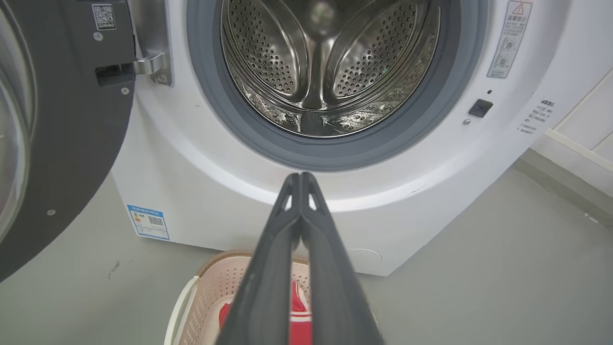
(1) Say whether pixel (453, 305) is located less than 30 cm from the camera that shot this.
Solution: No.
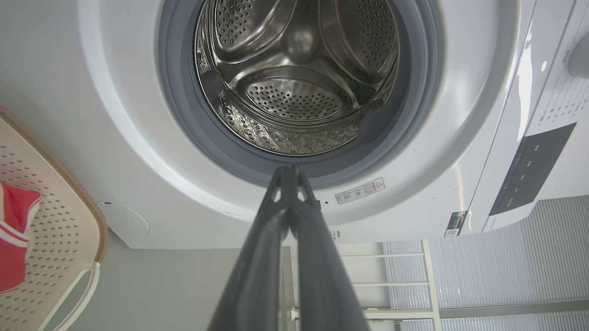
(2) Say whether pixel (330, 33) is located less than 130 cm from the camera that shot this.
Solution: Yes.
